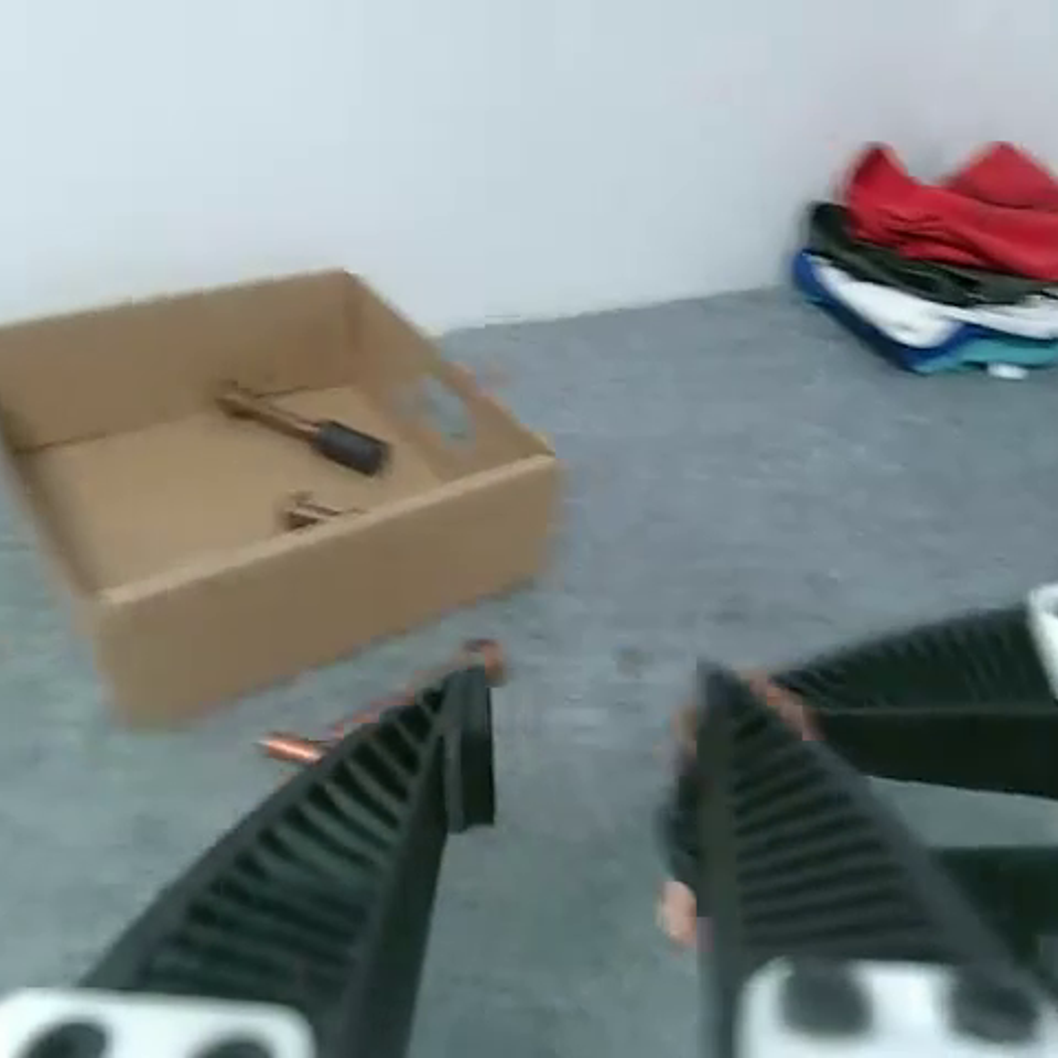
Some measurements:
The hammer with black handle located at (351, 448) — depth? Approx. 48.3 cm
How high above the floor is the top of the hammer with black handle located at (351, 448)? Approx. 2.0 cm
